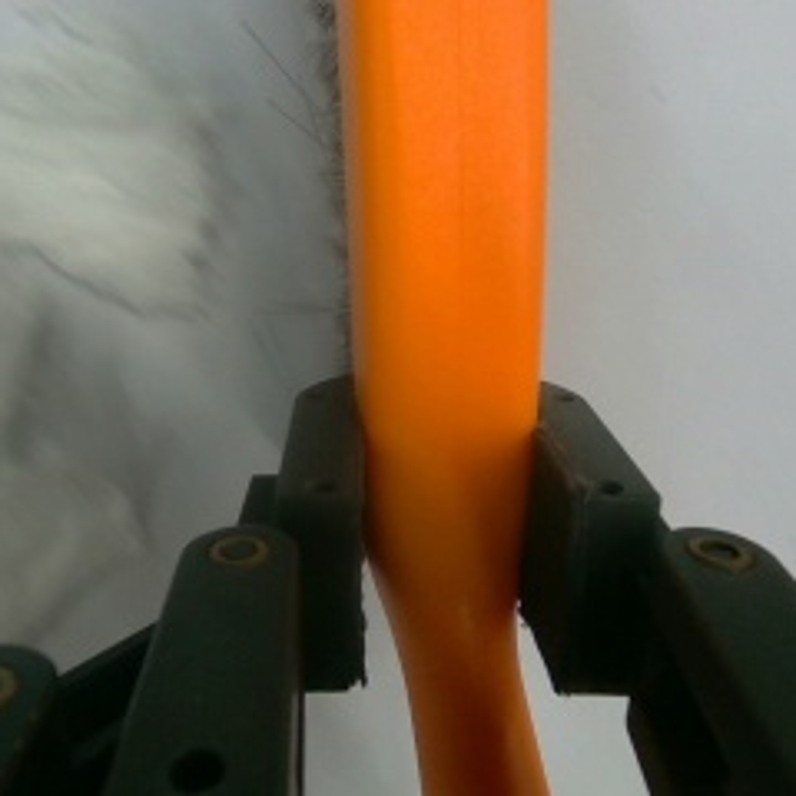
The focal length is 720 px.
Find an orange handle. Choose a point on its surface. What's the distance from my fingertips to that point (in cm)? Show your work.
Where the fingertips would meet: at (427, 439), depth ≈ 11.2 cm
Orange handle: at (442, 58), depth ≈ 7.8 cm
Forward = object depth − fingertip depth = 7.8 − 11.2 = -3.4 cm
Right of the fingertips ≈ -0.1 cm
Down from the fingertips ≈ -4.3 cm
Straight-line distance = √(forward² + right² + down²) = √((-3.4)² + (-0.1)² + (-4.3)²) = 5.5 cm
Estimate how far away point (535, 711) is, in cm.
17.0
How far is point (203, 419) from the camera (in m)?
0.148
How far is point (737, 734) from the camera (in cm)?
5.3
